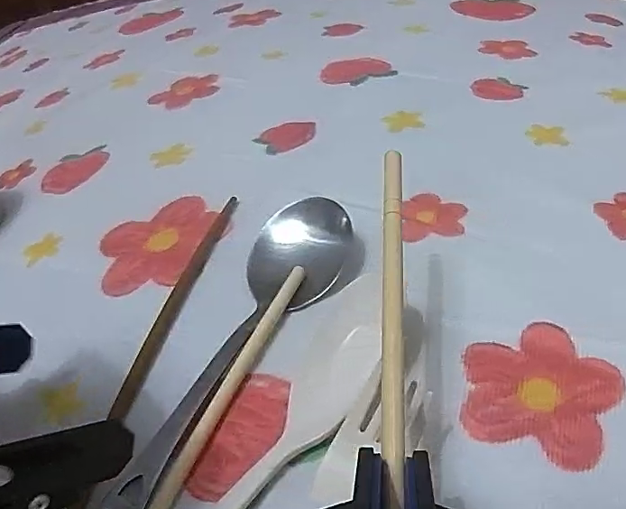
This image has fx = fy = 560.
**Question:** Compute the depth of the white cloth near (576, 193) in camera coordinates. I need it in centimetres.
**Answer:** 24.0 cm

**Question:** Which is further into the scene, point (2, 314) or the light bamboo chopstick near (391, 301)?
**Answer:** Point (2, 314)

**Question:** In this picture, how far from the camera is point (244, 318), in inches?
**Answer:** 8.4 in

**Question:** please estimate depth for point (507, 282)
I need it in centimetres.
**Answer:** 20.3 cm

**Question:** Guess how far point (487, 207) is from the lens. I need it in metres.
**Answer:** 0.240 m

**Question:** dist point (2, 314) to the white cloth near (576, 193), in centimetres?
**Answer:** 28.2 cm

